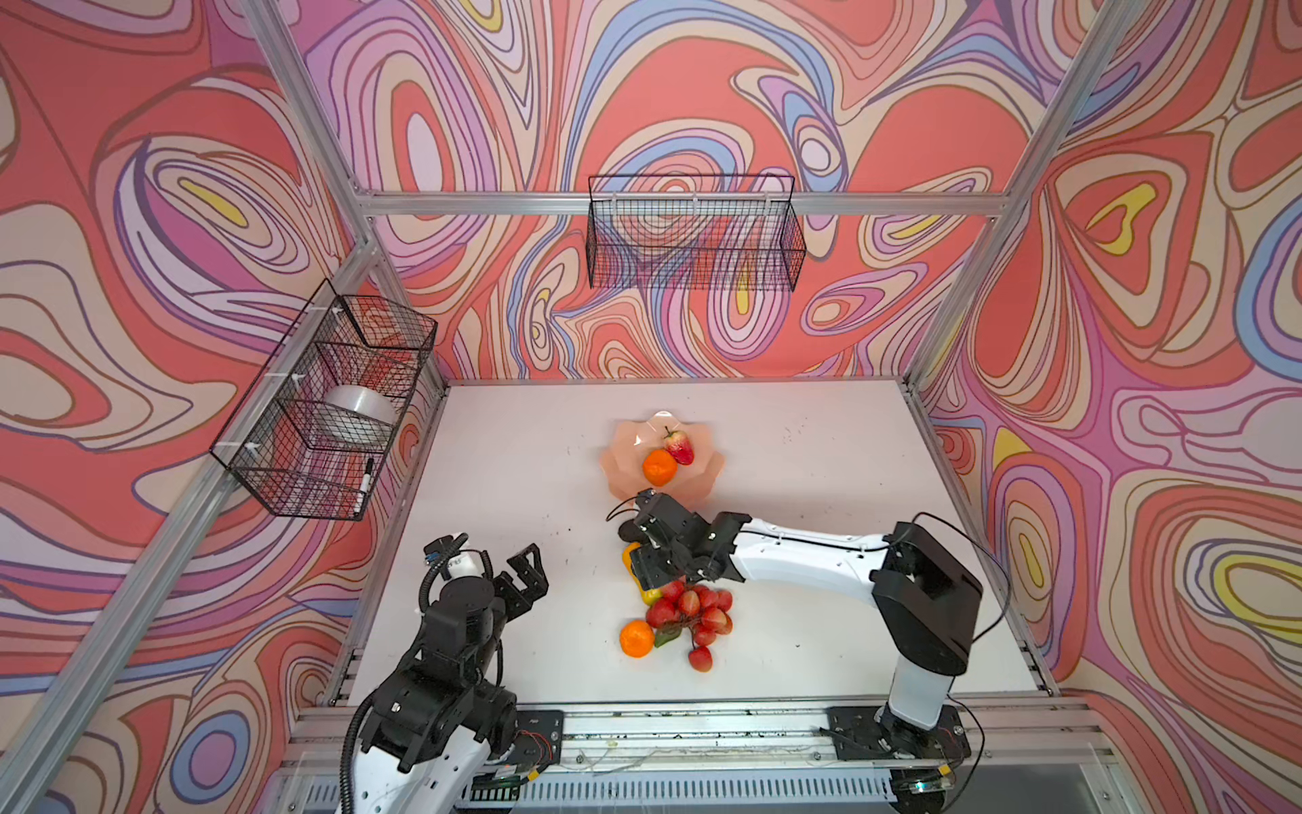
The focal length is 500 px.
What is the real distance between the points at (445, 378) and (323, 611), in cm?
61.2
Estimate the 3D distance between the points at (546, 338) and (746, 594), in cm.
72.6
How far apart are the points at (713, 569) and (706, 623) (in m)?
0.216
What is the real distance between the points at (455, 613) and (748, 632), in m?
0.520
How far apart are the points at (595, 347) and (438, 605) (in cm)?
79.2
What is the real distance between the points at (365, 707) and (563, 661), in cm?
49.8
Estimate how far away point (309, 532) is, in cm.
81.4
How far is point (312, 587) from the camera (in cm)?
81.4
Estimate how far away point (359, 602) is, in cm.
93.2
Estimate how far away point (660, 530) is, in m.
0.683
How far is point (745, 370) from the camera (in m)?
1.264
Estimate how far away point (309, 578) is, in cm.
80.9
